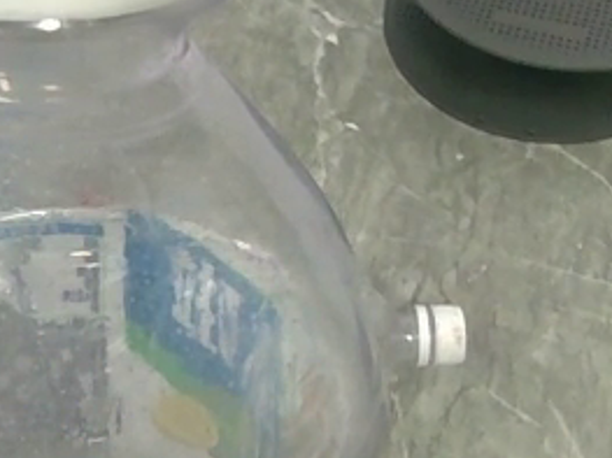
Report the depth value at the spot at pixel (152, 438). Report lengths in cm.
7.5
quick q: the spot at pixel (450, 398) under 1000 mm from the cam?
yes
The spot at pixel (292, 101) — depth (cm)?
66.1
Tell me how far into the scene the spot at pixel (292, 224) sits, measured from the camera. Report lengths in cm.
8.5
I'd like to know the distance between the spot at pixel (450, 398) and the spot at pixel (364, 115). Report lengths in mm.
197
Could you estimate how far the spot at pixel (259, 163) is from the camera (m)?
0.086
